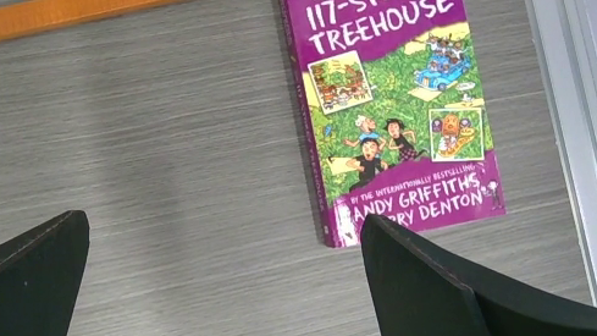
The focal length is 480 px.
> Which image half, right or left, should the arm drop a lid in so it shares a side with the purple booklet?
right
> Should a centred tool travel towards or away from the left side of the frame to grab the purple booklet?
away from
